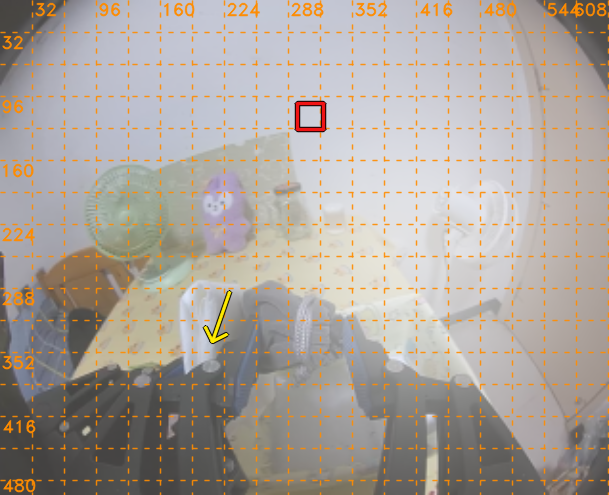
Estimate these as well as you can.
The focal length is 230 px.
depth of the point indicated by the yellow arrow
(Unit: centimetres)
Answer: Roughly 9.8 cm.
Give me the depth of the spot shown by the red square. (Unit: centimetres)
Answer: Roughly 56.6 cm.
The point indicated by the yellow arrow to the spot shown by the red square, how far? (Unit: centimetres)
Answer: Roughly 64.8 cm.
